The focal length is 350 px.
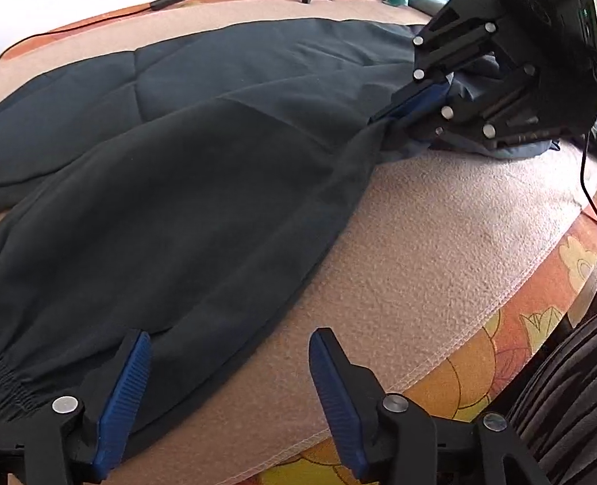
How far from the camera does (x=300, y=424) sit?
5.08 inches

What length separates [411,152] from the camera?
224 millimetres

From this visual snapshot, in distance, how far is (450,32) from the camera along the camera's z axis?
0.182 m

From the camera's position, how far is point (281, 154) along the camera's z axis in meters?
0.203

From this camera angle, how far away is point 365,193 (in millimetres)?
210

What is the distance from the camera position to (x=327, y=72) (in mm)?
294

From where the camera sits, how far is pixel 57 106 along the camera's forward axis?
21.2 centimetres

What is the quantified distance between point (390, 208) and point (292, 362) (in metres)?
0.109

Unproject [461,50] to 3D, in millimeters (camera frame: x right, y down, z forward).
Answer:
(105, -115, 177)

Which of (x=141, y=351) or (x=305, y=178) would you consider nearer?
(x=141, y=351)

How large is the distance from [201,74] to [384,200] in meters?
0.179

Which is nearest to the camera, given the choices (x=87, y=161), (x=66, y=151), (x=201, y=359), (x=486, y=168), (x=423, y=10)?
(x=201, y=359)

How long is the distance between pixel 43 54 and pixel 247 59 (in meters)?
0.273

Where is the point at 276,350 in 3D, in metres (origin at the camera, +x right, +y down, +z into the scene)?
(-0.009, 0.046, 0.146)

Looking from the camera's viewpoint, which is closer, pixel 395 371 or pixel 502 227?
pixel 395 371

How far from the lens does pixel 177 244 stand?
160 millimetres

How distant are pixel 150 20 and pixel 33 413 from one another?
462mm
